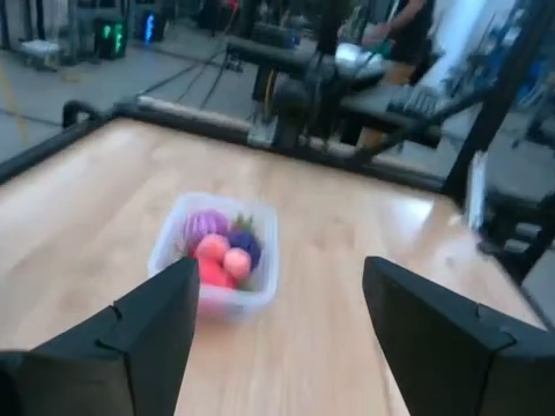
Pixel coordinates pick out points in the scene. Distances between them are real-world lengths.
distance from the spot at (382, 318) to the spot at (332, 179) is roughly 64.6 centimetres
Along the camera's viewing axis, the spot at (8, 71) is 328.4 centimetres out.
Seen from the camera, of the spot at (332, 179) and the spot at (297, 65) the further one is the spot at (297, 65).
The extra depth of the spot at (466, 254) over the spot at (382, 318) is 50.1 centimetres.
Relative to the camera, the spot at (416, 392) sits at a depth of 8.2 centimetres.
